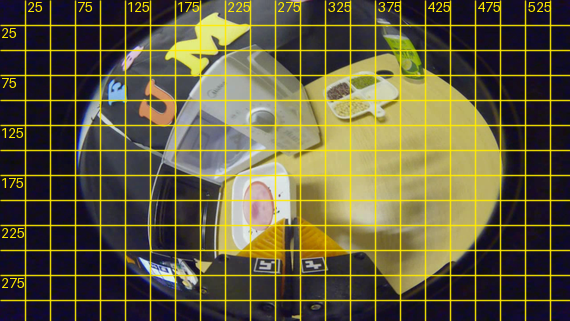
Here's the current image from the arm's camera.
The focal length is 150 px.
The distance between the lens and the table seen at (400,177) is 15.9cm.
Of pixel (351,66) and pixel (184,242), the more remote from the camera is pixel (351,66).
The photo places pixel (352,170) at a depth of 21.9cm.
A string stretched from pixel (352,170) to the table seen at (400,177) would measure 8.3cm.
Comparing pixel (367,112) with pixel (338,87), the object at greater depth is pixel (338,87).
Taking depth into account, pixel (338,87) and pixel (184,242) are 67.1cm apart.
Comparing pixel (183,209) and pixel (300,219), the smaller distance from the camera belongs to pixel (300,219).
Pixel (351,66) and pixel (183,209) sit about 74.6cm from each other.
